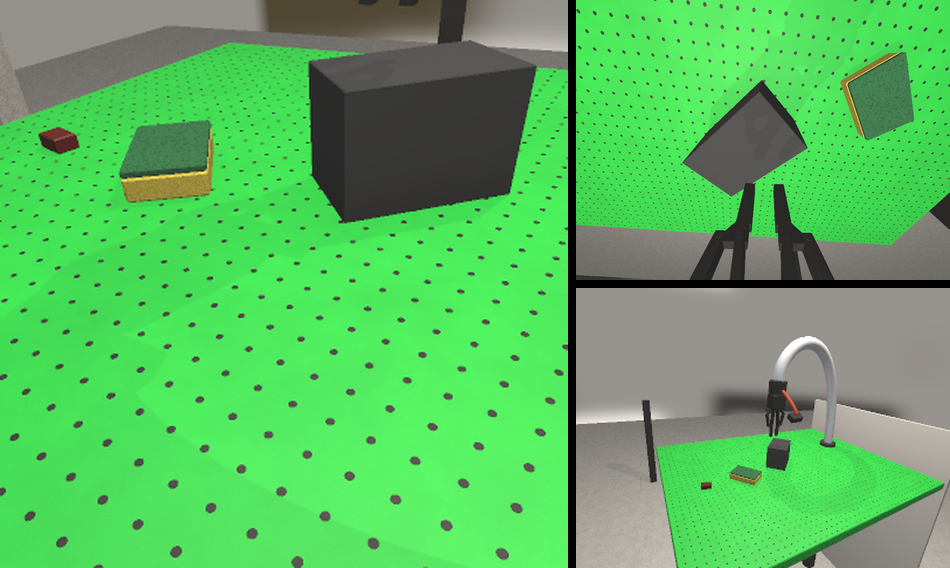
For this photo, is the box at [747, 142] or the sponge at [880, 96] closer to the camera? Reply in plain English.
It looks like the box is nearer.
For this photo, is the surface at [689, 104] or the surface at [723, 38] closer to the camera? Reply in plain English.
It looks like the surface at [723, 38] is nearer.
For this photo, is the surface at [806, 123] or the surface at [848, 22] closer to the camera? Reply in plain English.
It looks like the surface at [848, 22] is nearer.
